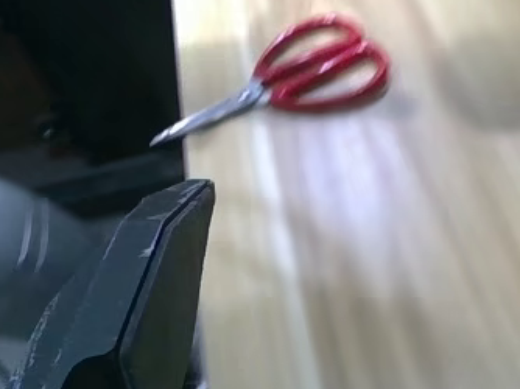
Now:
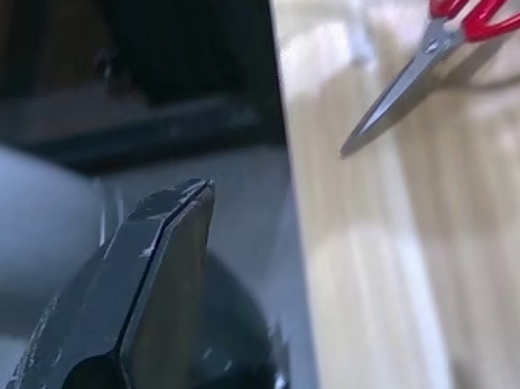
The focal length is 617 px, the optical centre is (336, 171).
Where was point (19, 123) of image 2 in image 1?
out of view
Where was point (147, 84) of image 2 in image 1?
[86, 143]
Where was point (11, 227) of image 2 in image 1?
out of view
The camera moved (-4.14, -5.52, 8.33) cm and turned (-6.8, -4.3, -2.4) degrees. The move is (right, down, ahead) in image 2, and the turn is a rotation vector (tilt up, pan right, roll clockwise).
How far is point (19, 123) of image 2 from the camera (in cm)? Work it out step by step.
In image 1: out of view, so can't triangulate
Depth ≈ 117.6 cm
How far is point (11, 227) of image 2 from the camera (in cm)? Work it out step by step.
In image 1: out of view, so can't triangulate
Depth ≈ 31.7 cm
